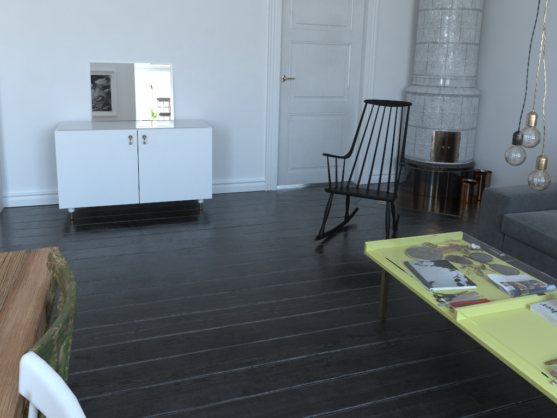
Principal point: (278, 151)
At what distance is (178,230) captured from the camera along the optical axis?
12.0 ft

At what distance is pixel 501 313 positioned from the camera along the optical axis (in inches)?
388

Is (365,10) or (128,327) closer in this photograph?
(128,327)

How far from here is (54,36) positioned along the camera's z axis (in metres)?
3.99

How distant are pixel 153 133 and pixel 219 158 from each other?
36.7 inches

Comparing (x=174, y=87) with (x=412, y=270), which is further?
(x=412, y=270)

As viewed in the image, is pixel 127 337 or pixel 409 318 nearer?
pixel 127 337

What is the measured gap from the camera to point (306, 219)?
4016 millimetres

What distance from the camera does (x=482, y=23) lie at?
4818 millimetres

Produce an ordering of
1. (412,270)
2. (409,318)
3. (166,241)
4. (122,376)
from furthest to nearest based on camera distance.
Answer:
(412,270)
(166,241)
(409,318)
(122,376)

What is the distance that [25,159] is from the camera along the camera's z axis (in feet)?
13.4

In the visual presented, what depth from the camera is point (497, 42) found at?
4643mm

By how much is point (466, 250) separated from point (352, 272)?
8.57 m

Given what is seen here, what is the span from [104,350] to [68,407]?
165cm

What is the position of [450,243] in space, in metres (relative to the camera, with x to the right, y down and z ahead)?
(3.85, 2.04, 10.72)

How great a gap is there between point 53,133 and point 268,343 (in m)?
2.88

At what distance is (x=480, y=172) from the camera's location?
4807mm

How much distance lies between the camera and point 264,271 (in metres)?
3.00

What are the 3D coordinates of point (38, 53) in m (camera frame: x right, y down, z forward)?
(-1.99, -0.82, 3.97)

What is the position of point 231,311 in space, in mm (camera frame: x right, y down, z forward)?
(-244, 839, 2517)

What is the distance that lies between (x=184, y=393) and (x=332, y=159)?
11.4 ft

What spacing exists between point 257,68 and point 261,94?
0.26 m

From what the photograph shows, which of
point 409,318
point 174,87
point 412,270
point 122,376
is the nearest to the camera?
point 122,376
